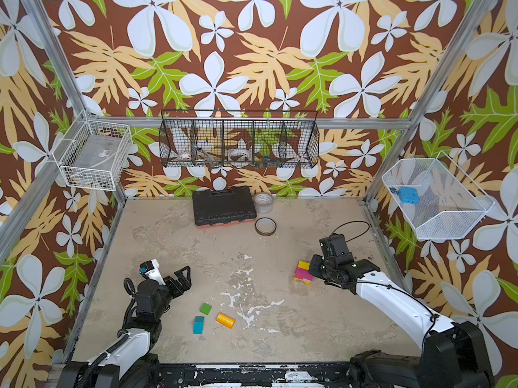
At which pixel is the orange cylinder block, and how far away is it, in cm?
(223, 319), 85.4 cm
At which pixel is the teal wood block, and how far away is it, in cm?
(198, 321), 86.6 cm
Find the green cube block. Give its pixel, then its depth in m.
(205, 308), 0.895 m
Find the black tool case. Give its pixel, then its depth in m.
(210, 208), 1.137 m
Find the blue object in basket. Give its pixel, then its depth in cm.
(410, 195), 87.2 cm
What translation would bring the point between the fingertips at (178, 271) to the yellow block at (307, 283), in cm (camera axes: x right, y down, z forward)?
45.6, 5.1, 5.1
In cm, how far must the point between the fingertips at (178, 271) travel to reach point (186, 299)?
11.8
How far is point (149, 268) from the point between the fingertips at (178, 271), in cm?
13.2
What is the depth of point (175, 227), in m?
1.122
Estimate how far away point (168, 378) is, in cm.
75.6
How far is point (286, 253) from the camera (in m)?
1.039
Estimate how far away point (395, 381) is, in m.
0.555
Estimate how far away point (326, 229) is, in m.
1.120
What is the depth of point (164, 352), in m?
0.810
